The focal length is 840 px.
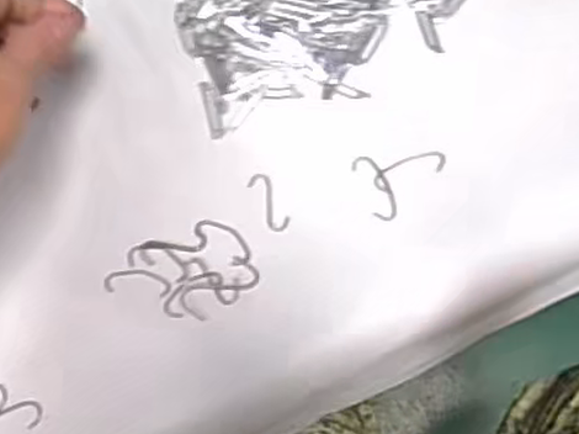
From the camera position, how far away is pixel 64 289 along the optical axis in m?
0.428

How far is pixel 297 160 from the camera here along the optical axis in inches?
17.43

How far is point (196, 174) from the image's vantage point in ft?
1.456

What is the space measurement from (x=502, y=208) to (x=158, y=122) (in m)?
0.184

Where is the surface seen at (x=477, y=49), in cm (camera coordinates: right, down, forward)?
(9.9, -8.7, 45.2)

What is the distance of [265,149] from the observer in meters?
0.445

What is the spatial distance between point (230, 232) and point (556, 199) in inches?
6.58

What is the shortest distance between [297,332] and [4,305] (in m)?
0.148

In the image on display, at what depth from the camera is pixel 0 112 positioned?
1.141 ft

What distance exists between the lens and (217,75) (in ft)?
1.493

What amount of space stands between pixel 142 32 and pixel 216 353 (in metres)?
0.177

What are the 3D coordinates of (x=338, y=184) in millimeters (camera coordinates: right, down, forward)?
(25, -16, 438)

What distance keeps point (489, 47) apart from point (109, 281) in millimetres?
233

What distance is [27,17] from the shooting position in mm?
390

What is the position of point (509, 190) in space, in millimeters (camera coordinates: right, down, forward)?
(112, -13, 432)

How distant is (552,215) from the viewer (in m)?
0.427

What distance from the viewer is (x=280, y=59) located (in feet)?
1.482

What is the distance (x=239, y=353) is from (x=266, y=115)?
0.411 ft
